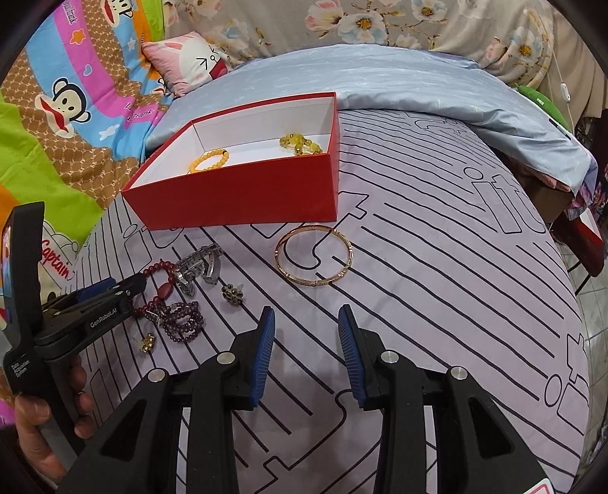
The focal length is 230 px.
Q1. Between point (156, 235) and point (328, 135), what's closest to the camera?
A1. I'd say point (156, 235).

Q2. Who is nearer to the camera, point (216, 338) or point (264, 143)?
A2. Point (216, 338) sits closer.

Q3. depth of point (273, 176)
[inches] A rough figure will do.
A3. Maybe 7 inches.

Q4. What's the as-the-crow-flies distance from point (273, 176) to point (328, 135) (inches)? A rough figure will do.
A4. The distance is about 7 inches.

Q5. Estimate the distance from the camera to point (315, 180). [inches] A rough figure will do.
A5. Approximately 7 inches.

